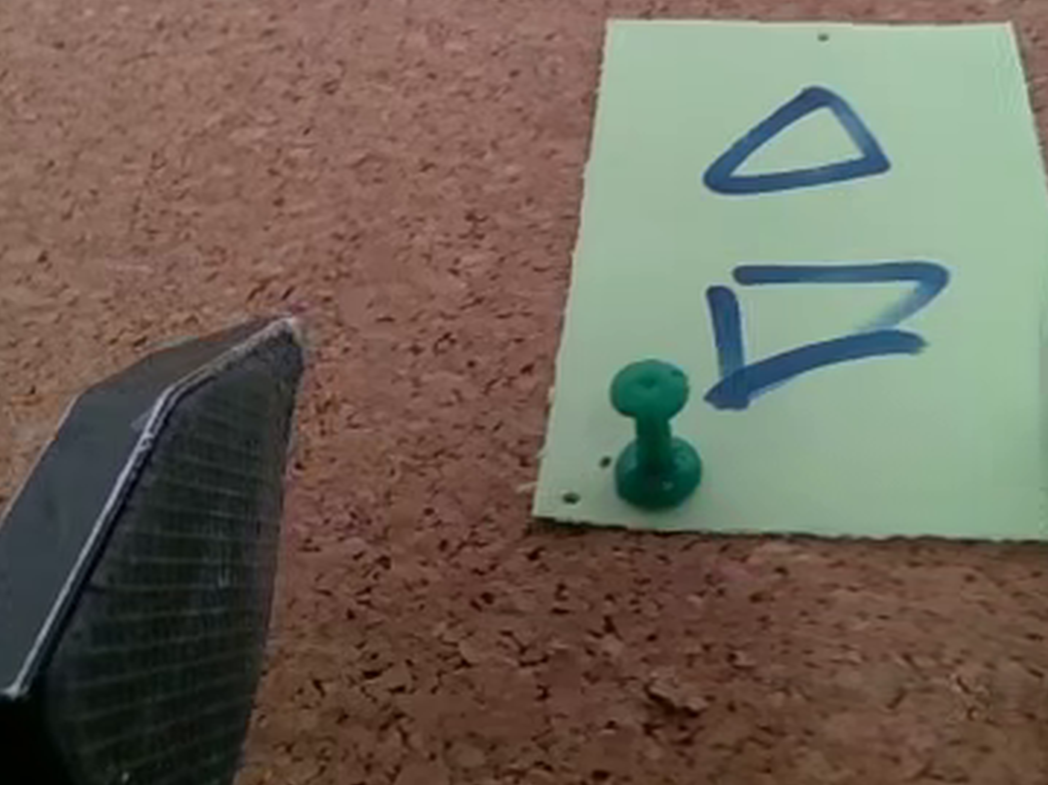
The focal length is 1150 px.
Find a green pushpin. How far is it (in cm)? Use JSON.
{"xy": [661, 468], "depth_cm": 11.5}
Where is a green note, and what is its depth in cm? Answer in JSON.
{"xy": [821, 226], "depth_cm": 14.0}
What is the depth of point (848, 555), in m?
0.11
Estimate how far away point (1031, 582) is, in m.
0.11
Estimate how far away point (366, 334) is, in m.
0.13
